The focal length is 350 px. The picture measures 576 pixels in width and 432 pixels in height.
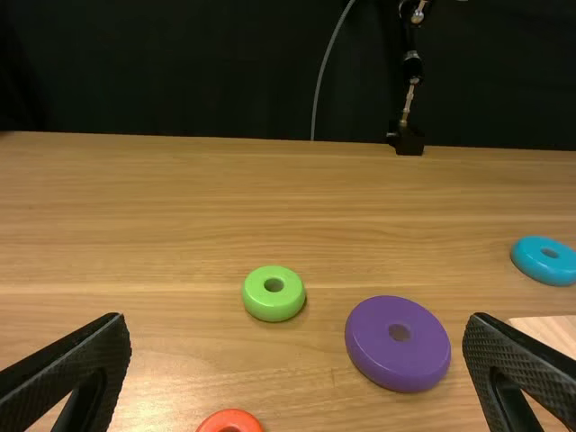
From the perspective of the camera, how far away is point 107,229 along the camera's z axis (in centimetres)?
36.6

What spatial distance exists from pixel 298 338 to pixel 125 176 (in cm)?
32.9

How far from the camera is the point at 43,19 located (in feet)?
1.76

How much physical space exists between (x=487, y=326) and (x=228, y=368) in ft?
0.69

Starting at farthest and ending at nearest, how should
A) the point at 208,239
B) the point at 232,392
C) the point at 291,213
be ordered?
the point at 291,213 → the point at 208,239 → the point at 232,392

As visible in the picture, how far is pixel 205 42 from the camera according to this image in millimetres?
573

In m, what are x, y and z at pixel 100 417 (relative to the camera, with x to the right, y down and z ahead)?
(-0.038, 0.041, 0.070)

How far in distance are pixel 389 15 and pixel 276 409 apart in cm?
61.0

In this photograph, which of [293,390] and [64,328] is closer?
[293,390]

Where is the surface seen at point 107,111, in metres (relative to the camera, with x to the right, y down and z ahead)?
(-0.322, -0.181, 0.613)

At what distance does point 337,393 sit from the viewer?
0.773 feet

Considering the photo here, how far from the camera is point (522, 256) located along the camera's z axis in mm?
356

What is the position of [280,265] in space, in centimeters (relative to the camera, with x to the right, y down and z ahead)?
(-1.0, 4.9, 34.2)

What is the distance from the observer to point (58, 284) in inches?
11.73

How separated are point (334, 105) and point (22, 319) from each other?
0.55 m

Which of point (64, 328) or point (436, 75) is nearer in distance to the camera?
point (64, 328)

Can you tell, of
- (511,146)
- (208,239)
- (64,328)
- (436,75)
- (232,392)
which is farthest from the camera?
(511,146)

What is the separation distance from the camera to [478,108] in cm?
69.8

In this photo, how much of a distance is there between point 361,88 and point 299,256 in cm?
40.9

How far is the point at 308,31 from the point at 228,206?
0.35 meters

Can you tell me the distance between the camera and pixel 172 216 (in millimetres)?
395

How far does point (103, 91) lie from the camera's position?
596mm

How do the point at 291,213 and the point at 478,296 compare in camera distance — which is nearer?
the point at 478,296
